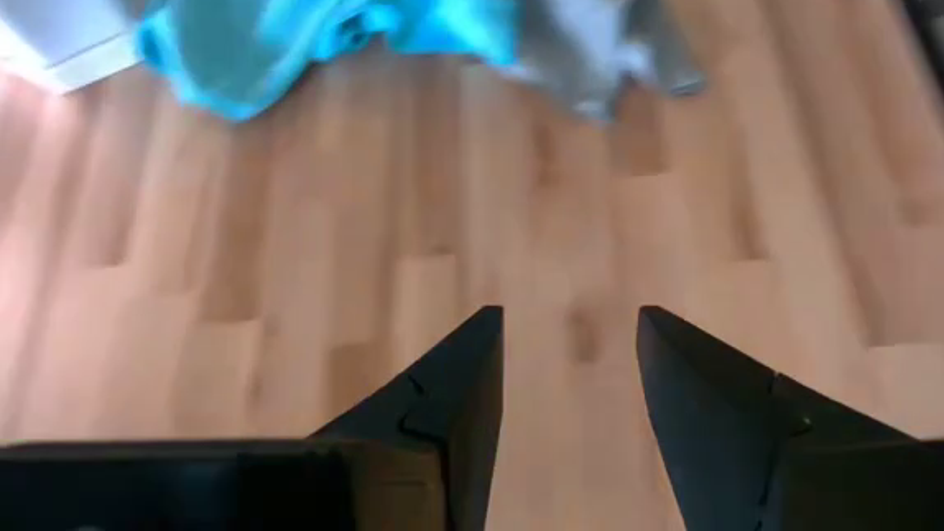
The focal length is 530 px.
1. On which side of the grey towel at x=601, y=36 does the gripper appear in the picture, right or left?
Left
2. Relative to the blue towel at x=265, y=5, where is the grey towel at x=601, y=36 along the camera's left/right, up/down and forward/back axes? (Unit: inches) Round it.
Right: 9 in, down: 1 in and back: 1 in
